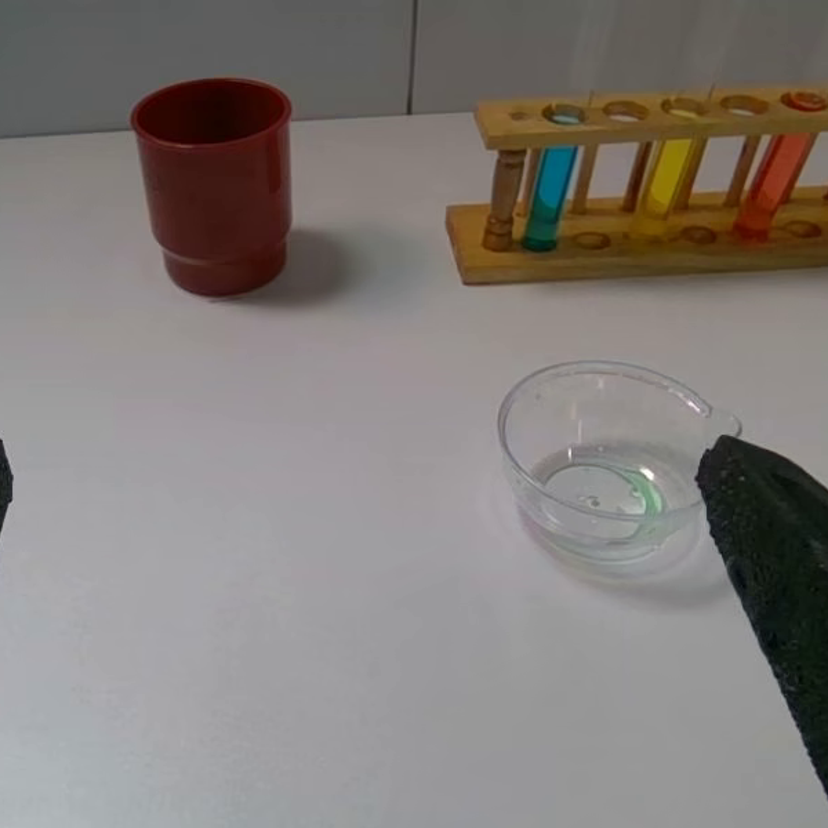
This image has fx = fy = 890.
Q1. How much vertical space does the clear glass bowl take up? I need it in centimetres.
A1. Its top is 3.9 centimetres up.

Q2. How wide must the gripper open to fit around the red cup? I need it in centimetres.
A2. It measures about 7.3 centimetres.

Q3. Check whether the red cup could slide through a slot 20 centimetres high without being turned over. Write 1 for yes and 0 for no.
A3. 1

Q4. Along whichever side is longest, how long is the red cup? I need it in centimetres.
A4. Probably 11.6 centimetres.

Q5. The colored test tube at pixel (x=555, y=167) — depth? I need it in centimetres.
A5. It's about 44.6 centimetres away.

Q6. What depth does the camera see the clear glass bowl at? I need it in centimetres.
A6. About 38.9 centimetres from the camera.

